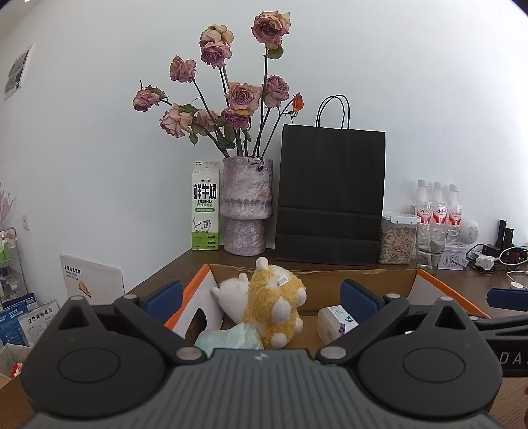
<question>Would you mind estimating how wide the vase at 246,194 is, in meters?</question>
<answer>Around 0.128 meters, I'd say.</answer>
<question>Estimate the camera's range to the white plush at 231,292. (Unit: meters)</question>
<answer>The depth is 0.296 meters.</answer>
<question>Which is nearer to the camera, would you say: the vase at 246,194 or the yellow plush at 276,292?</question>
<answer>The yellow plush is closer to the camera.</answer>
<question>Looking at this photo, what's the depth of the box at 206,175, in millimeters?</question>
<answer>The depth is 615 millimeters.</answer>
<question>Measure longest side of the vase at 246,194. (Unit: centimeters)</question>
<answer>24.1 centimeters end to end.</answer>
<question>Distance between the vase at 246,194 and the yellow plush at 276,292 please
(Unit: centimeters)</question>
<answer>Roughly 37.8 centimeters in a straight line.</answer>
